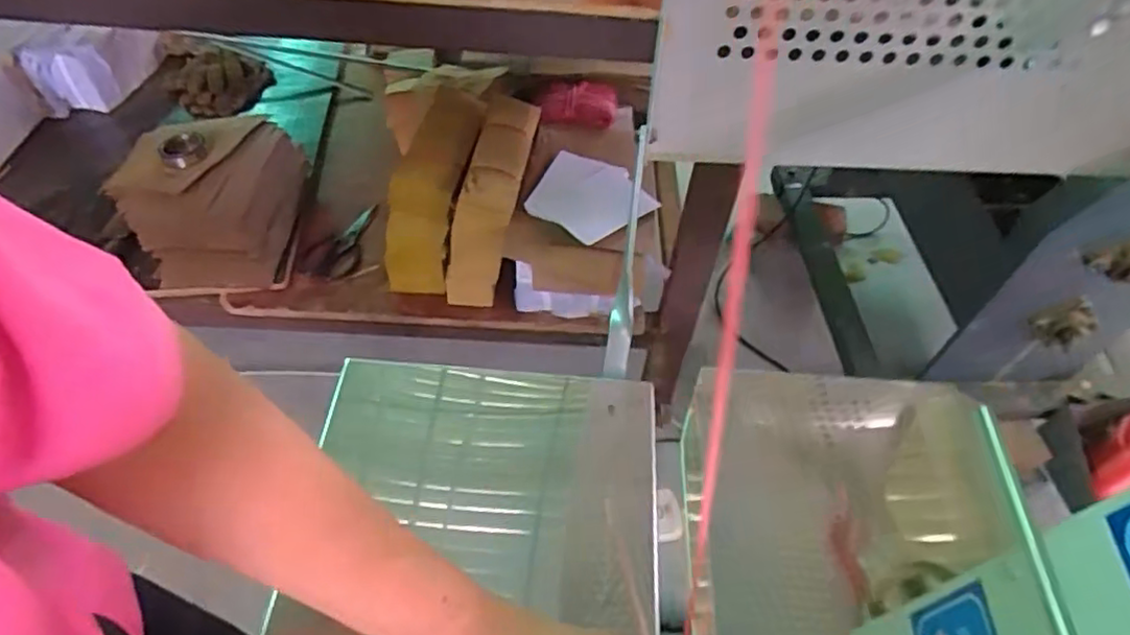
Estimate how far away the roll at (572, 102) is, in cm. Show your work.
Edge pixels: (537, 99), (618, 107)
Actual span ≈ 13.7 cm
Apparent span = sqrt((618 - 537)^2 + (107 - 99)^2) = 81 px
Focal length ≈ 680 px
Depth = focal length * actual span / apparent span = 680 * 13.7 / 81 = 115.0 cm
